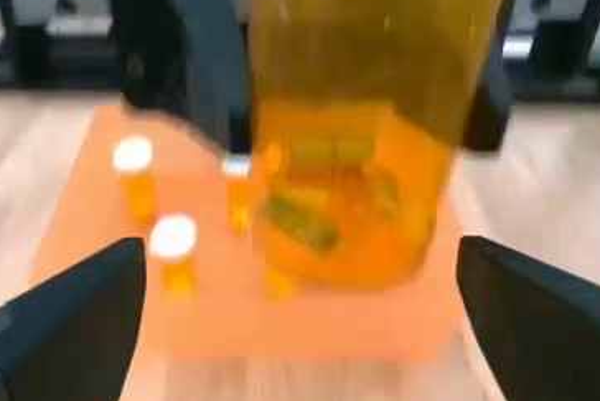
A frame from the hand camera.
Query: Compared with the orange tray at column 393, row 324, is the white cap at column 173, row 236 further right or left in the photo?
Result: left
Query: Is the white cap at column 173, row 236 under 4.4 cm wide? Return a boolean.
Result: true
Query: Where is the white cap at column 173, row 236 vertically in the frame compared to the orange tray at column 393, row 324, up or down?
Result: up
